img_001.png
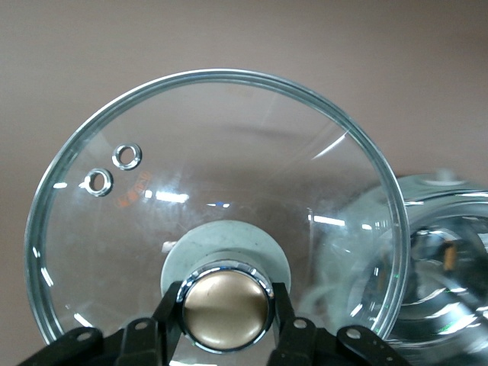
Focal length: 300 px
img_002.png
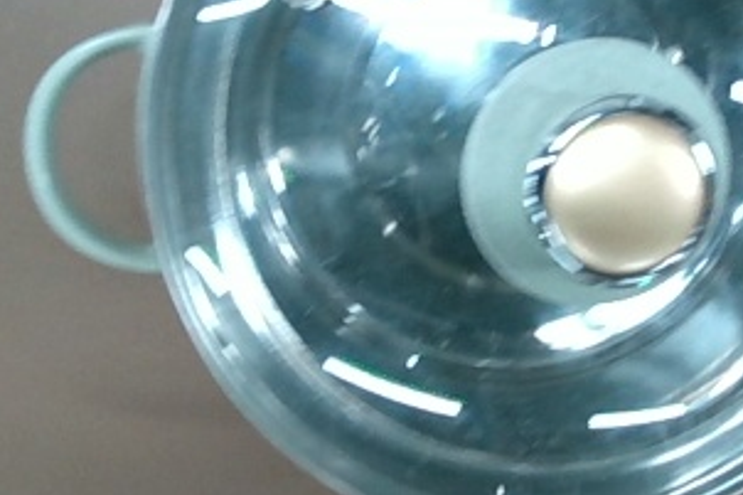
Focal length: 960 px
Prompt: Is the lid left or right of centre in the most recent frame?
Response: Right.

